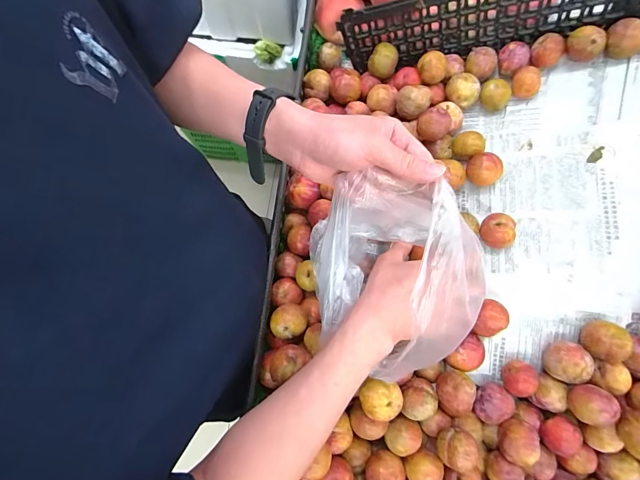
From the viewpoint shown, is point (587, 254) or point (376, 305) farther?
point (587, 254)

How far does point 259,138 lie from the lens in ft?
1.077

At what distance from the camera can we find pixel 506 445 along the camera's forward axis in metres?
0.408

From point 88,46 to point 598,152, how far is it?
55.2 cm

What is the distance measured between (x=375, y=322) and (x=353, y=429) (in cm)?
15.9

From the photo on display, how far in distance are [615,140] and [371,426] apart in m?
0.466

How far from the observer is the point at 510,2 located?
0.477m

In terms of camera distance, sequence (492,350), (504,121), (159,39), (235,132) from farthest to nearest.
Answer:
(504,121), (492,350), (235,132), (159,39)

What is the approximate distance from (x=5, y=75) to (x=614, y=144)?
1.943 ft

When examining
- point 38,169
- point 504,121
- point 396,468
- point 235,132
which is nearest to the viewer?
point 38,169

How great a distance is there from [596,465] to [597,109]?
1.455 ft

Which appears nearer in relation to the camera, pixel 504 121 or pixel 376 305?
pixel 376 305

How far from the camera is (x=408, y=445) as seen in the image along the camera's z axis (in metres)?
0.416

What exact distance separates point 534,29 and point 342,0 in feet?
0.960

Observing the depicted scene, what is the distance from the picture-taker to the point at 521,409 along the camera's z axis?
17.48 inches

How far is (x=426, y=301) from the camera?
304mm

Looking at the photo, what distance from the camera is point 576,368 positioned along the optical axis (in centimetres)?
41.1

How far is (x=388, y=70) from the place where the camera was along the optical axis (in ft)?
1.809

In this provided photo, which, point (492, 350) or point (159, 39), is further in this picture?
point (492, 350)

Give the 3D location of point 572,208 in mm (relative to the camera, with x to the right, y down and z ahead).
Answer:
(319, -40, 452)

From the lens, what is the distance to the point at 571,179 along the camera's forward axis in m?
0.463

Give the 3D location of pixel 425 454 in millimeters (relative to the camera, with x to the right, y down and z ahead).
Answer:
(125, 254, 424)

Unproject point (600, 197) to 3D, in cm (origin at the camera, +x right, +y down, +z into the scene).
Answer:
(34.9, -5.3, 44.5)
